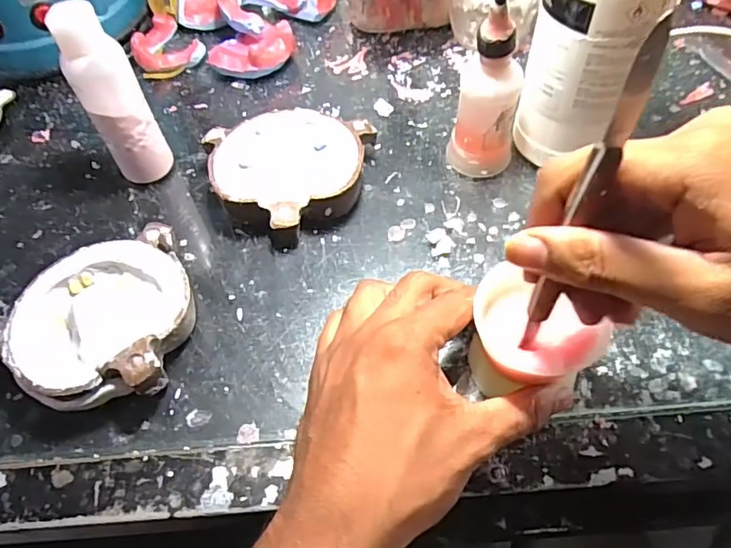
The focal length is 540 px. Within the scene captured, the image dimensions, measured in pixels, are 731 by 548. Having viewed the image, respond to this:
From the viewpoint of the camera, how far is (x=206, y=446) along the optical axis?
0.283 meters

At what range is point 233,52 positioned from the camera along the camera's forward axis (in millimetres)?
439

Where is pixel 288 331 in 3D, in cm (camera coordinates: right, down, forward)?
(-4.5, 3.4, 31.5)

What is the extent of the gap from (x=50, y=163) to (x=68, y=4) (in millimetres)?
143

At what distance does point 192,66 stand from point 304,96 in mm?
105

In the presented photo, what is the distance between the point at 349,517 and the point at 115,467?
0.140m

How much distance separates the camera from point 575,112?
0.327m

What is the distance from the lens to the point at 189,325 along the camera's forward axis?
31.1cm

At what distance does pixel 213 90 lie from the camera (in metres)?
0.445

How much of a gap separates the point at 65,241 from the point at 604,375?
1.124 feet

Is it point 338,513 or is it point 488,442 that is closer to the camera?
point 338,513

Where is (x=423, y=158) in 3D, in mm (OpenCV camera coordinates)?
(41, -82, 388)

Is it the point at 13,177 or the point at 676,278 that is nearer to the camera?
the point at 676,278

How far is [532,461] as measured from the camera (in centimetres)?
27.0

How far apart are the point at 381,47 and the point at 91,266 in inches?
11.59

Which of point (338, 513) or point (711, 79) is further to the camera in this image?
point (711, 79)

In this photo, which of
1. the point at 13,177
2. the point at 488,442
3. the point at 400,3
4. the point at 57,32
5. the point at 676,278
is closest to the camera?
the point at 676,278

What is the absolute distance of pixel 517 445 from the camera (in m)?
0.275

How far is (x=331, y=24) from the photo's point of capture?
488 mm

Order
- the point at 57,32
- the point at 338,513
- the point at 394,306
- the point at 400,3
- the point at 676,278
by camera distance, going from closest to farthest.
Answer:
1. the point at 676,278
2. the point at 338,513
3. the point at 394,306
4. the point at 57,32
5. the point at 400,3

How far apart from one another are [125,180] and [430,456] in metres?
0.295

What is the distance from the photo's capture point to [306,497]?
8.85 inches

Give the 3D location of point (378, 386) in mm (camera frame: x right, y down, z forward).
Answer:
(5, 48, 231)
